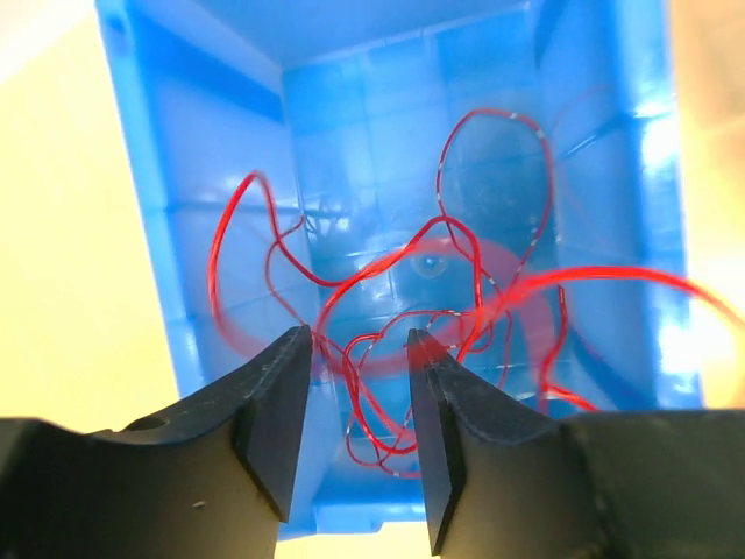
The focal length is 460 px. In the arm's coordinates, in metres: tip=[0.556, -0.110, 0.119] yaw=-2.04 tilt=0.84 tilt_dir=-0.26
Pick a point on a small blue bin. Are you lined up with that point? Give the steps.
Small blue bin: pixel (340, 98)
Spot straight below the gripper: (404, 304)
Error right in the picture ≈ -0.031 m
Error up in the picture ≈ 0.104 m
Picture right, in the arm's axes = (cos(yaw), sin(yaw)) = (cos(-2.04), sin(-2.04)) = (-0.452, -0.892)
Picture up, in the arm's axes = (-sin(yaw), cos(yaw)) = (0.892, -0.452)
Move = error right * picture right + error up * picture up = -0.031 * (-0.452, -0.892) + 0.104 * (0.892, -0.452) = (0.107, -0.019) m
Goal = tip + move = (0.556, -0.110) + (0.107, -0.019) = (0.663, -0.129) m
Length of the move = sqrt(0.107^2 + (-0.019)^2) = 0.109 m
Lined up (within 0.02 m)? 0.109 >= 0.02, so no
